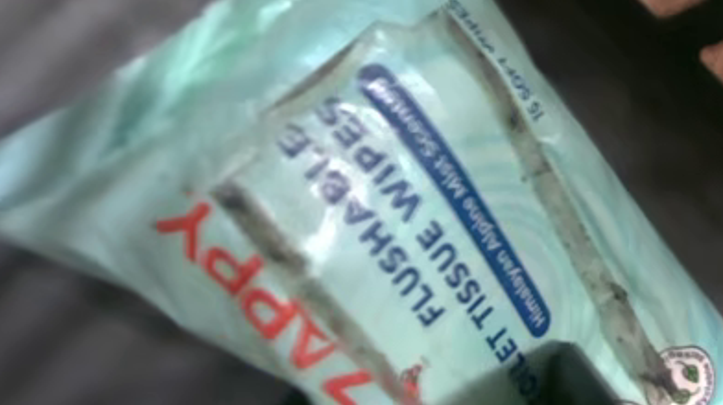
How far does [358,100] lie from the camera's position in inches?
2.93

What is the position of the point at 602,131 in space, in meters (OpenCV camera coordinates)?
(0.051, -0.015, 0.121)

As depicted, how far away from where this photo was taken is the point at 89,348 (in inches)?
4.30

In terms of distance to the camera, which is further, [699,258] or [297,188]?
[699,258]

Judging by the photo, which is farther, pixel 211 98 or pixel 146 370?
pixel 146 370

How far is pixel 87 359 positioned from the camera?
0.11m

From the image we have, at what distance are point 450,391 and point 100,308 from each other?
0.06 m

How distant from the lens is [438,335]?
7.8 cm

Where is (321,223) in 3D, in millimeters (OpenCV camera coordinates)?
(-4, 2, 74)

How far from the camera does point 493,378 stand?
0.262ft

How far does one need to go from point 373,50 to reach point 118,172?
1.43 inches

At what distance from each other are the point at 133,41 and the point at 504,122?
0.215ft

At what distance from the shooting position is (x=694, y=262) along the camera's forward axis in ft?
0.42

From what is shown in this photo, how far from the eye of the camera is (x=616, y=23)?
10.9 cm

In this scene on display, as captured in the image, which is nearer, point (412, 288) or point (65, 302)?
point (412, 288)

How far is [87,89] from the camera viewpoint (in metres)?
0.11

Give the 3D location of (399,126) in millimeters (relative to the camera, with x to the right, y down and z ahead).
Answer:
(5, -10, 75)

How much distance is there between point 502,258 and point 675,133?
0.225 ft

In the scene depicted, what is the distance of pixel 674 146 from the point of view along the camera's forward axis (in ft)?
0.40

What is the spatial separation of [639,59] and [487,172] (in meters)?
0.06
